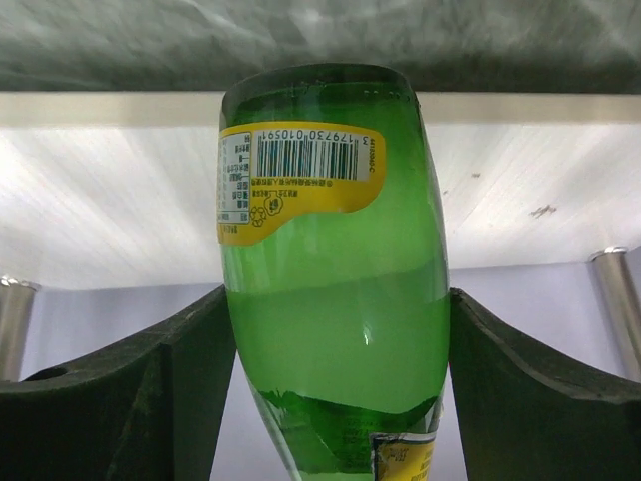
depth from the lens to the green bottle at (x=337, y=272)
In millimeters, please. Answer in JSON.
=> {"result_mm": 104}
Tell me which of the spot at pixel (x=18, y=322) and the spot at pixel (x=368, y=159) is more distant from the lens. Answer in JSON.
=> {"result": "spot at pixel (x=18, y=322)"}
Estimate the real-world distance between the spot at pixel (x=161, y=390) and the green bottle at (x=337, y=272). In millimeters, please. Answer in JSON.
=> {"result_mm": 44}
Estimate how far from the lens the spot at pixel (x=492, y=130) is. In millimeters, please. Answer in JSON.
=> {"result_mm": 181}
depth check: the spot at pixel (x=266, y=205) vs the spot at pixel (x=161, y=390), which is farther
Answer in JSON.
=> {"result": "spot at pixel (x=266, y=205)"}
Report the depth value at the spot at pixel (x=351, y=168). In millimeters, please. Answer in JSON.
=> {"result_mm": 104}
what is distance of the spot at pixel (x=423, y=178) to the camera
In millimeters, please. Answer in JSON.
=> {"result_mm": 114}
